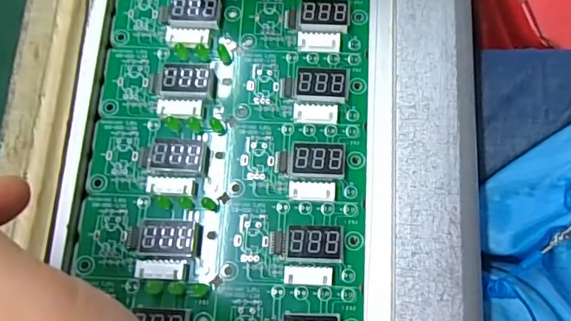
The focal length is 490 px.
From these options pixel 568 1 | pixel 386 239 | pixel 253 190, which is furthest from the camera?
pixel 568 1

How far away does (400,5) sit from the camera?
0.230 metres

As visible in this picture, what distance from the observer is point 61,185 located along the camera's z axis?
221 mm

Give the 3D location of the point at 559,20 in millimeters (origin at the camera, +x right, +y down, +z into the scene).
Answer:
(322, -165, 561)

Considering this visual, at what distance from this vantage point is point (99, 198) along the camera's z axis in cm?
22.7

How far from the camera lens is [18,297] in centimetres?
11.5

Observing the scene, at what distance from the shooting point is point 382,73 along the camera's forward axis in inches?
8.82

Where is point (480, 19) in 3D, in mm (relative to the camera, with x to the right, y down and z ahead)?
(267, -192, 659)

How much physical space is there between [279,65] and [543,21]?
458 millimetres

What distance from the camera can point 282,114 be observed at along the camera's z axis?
231 millimetres

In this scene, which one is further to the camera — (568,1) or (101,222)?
(568,1)

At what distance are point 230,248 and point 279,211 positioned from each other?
27 millimetres

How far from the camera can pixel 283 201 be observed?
0.219 metres

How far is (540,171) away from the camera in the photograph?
0.352 m

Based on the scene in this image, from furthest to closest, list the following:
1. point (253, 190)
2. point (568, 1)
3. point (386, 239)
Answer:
1. point (568, 1)
2. point (253, 190)
3. point (386, 239)

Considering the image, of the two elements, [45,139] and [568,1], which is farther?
[568,1]

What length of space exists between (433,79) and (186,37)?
118mm

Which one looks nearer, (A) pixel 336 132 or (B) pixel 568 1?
(A) pixel 336 132

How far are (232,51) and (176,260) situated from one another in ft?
0.336

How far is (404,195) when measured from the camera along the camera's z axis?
0.204m

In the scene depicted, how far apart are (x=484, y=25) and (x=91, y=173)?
58.0cm

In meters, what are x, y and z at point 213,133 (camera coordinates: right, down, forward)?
(-0.033, -0.012, 0.232)

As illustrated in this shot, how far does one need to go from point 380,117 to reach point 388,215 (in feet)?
0.147
